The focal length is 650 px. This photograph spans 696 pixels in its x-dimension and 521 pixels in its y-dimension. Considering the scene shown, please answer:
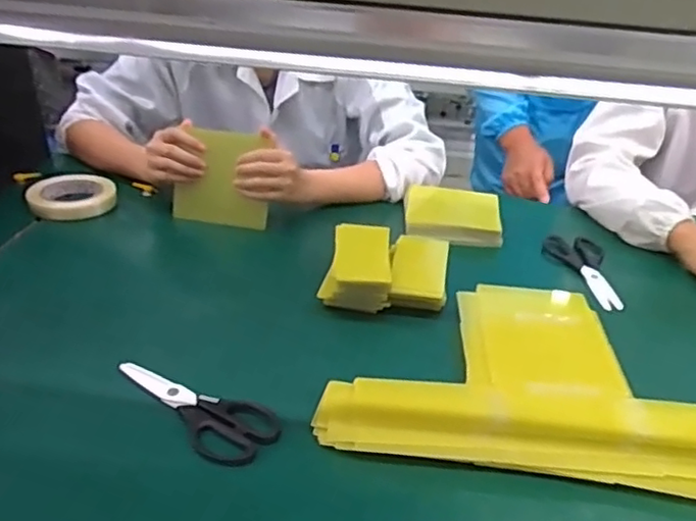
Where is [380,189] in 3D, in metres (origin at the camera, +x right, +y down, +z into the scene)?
(0.052, -0.112, 1.044)

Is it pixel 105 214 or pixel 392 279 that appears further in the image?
pixel 105 214

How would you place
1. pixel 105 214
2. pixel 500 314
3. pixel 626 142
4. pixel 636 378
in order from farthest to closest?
1. pixel 626 142
2. pixel 105 214
3. pixel 500 314
4. pixel 636 378

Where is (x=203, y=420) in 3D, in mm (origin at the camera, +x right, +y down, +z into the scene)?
(-132, 148, 595)

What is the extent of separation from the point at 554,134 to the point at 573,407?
2.639ft

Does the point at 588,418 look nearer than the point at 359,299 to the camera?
Yes

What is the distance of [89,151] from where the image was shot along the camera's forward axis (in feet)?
3.55

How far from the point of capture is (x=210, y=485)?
0.53m

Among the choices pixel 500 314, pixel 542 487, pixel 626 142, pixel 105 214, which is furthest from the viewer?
pixel 626 142

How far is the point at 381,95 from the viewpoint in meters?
1.08

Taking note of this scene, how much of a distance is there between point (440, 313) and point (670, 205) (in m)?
0.40

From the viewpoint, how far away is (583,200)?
1.07m

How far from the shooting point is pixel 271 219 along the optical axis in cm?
94.8

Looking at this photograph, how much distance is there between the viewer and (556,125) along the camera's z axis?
50.83 inches

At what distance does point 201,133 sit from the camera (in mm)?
936

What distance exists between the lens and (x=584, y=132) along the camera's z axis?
1101 millimetres

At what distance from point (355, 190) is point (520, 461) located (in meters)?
0.55

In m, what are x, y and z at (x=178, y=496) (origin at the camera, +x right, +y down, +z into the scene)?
(-0.139, 0.193, 0.526)

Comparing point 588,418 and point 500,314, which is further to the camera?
point 500,314

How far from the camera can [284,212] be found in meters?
0.96

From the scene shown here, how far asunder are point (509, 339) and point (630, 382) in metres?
0.13

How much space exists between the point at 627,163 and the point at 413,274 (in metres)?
0.50

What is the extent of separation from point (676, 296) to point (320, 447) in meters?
0.56
